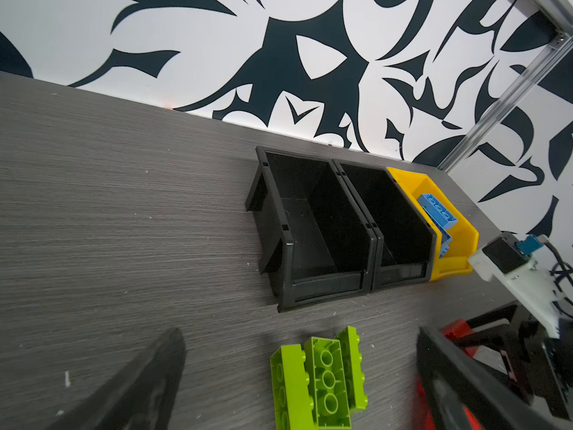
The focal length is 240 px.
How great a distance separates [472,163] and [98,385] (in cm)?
105.0

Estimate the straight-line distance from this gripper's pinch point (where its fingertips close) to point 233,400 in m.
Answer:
0.150

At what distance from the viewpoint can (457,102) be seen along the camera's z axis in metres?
0.687

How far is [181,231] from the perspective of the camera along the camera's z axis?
0.932 ft

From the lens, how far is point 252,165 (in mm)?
417

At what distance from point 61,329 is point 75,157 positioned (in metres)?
0.197

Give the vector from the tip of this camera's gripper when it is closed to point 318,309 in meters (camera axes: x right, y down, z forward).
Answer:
(0.034, 0.056, 0.188)

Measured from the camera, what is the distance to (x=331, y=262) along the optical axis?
336mm

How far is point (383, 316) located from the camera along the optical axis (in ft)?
1.024

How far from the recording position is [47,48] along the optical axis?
1.203ft

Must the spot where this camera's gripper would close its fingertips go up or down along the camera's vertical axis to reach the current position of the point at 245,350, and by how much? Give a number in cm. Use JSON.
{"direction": "down", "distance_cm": 7.1}

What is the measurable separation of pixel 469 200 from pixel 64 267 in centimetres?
92.3

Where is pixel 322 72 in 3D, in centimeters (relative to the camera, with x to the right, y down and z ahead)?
(7.8, -29.0, 50.9)

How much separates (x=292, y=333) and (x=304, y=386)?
0.197 feet

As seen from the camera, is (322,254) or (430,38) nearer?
(322,254)

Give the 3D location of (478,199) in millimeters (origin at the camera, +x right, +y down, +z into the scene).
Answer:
(655, -50, 792)

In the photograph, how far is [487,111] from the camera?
752 mm

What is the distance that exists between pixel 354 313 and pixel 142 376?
0.266 m

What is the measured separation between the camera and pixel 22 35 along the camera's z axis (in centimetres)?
35.0

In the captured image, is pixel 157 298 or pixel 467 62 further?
pixel 467 62

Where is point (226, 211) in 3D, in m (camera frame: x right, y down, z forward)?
(-0.081, -0.004, 0.328)

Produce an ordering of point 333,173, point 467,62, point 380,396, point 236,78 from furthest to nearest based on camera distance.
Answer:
1. point 467,62
2. point 236,78
3. point 333,173
4. point 380,396

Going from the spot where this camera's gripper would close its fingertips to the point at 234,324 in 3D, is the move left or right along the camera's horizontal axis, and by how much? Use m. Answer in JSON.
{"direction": "left", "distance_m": 0.054}

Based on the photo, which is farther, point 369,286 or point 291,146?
point 291,146

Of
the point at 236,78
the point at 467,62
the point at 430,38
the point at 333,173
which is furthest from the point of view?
the point at 467,62

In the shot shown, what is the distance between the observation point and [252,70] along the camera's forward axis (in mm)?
469

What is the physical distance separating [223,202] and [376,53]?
0.466 meters
